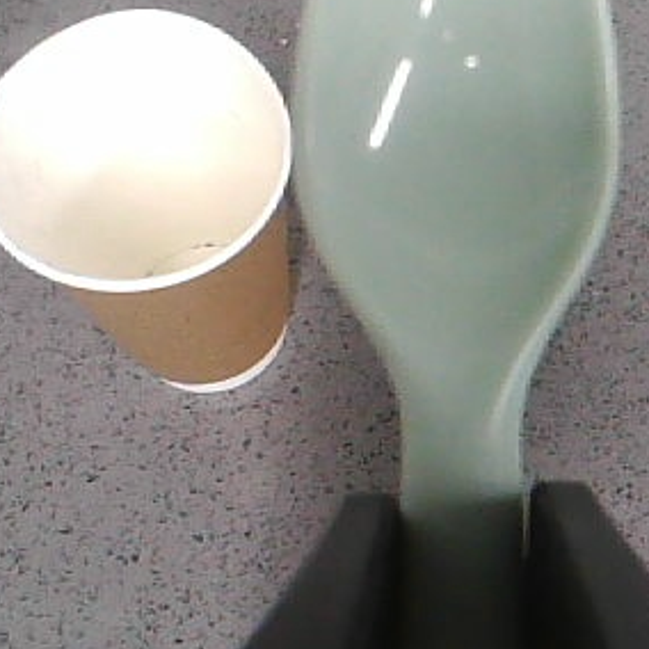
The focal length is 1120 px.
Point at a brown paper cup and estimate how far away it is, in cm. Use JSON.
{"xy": [129, 147], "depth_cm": 36.7}
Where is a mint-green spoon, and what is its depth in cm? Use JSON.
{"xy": [453, 71], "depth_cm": 12.8}
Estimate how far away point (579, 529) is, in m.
0.104
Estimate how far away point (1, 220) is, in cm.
30.9
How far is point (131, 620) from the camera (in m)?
0.386
